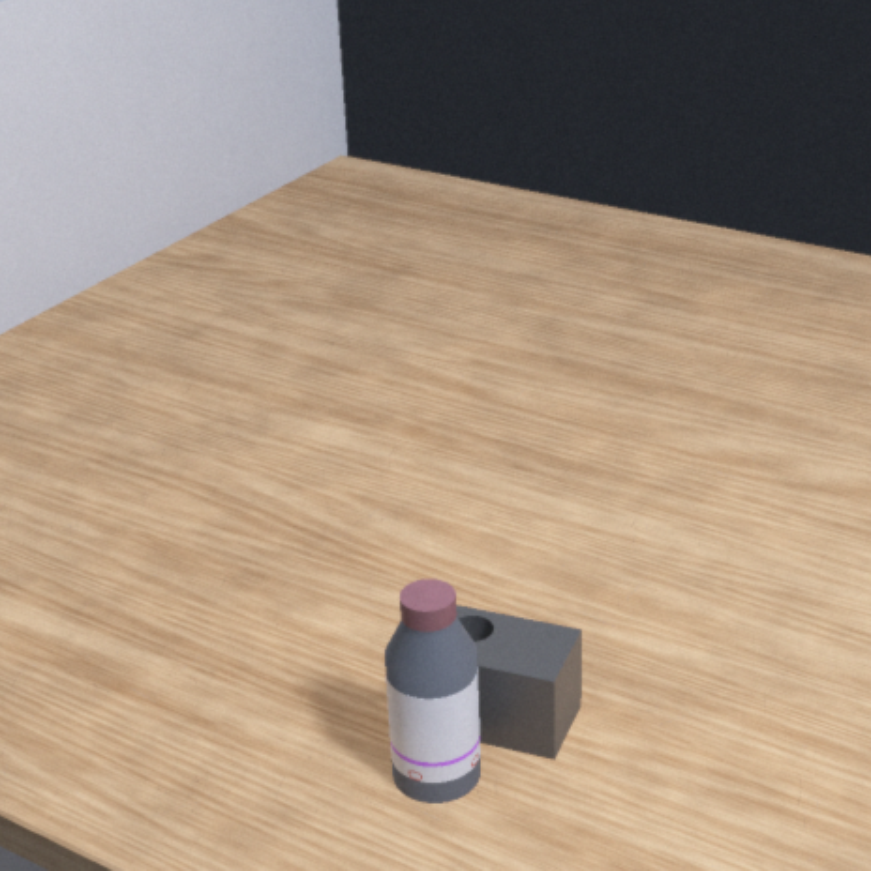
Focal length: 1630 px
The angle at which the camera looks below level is 29°.
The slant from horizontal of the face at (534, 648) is 0°.
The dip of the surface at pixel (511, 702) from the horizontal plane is 90°.
